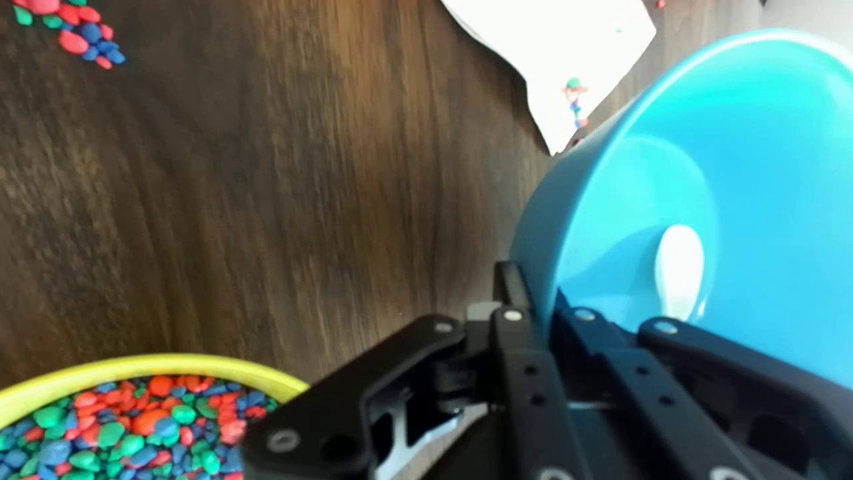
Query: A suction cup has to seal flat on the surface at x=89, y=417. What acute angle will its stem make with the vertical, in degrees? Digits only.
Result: 20
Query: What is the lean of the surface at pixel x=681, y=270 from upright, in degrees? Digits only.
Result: 86
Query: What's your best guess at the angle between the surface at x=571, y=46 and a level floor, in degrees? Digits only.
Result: 1
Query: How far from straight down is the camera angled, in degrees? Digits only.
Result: 29
